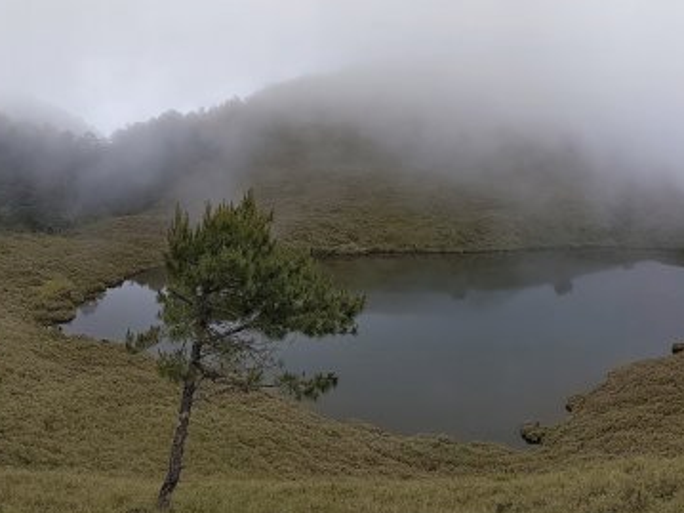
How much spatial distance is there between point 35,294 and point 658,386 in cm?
5839

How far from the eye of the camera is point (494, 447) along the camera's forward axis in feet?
126

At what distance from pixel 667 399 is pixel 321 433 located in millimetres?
20872

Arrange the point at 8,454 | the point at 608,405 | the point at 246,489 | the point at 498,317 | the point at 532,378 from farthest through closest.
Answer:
the point at 498,317 → the point at 532,378 → the point at 608,405 → the point at 8,454 → the point at 246,489

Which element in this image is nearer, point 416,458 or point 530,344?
point 416,458

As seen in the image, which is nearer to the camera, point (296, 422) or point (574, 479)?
point (574, 479)

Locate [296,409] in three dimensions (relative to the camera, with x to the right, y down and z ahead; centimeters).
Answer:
(-281, 954, 4461)

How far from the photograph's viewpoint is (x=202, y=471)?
31216mm

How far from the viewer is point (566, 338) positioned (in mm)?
63643

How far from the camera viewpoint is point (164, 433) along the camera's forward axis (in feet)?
119

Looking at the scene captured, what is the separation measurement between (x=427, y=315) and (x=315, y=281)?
55514mm

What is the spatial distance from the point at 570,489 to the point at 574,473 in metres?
4.15

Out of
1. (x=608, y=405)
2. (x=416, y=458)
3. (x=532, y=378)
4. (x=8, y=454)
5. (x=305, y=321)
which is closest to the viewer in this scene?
(x=305, y=321)

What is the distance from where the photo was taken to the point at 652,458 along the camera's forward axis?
25059 mm

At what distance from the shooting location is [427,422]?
43010 mm

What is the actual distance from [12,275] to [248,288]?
67118 mm

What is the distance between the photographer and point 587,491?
19.8m

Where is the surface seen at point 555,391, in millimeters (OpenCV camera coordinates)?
(14869, 9436, 48332)

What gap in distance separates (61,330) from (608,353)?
1816 inches

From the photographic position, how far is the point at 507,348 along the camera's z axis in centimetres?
6039

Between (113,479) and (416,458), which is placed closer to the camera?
(113,479)

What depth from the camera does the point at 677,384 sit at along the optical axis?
4348cm

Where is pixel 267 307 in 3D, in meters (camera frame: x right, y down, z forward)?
(-2.02, 1.41, 19.63)
